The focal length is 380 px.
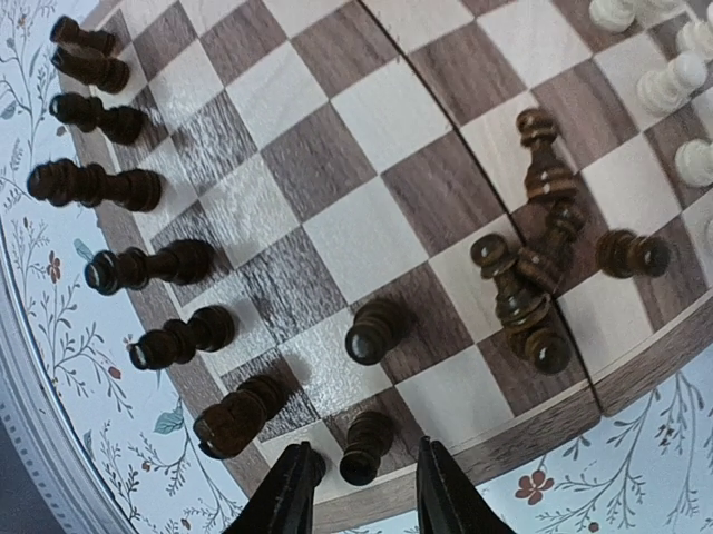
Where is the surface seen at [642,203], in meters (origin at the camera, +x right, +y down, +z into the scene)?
(0.093, -0.020, 0.099)

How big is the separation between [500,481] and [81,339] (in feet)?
0.779

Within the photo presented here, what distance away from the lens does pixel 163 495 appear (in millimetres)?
181

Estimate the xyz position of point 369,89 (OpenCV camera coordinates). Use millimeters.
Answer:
(4, -57, 114)

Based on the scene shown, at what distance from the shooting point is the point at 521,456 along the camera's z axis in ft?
0.370

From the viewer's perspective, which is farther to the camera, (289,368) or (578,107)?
(289,368)

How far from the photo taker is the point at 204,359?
0.445 feet

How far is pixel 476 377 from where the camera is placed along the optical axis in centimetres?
11.5

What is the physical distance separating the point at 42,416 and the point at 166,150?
0.789 ft

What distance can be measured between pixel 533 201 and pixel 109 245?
0.544 ft

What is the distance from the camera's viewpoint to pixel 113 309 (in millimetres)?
175

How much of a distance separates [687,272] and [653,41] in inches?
3.31

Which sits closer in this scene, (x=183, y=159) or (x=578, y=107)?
(x=578, y=107)

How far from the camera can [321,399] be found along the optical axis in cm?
12.6

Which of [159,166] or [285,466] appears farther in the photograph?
[159,166]

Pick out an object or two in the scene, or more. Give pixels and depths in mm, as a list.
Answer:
- standing dark pawn (368, 439): 109 mm

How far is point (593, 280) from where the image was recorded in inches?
4.12

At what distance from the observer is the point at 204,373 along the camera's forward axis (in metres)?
0.136
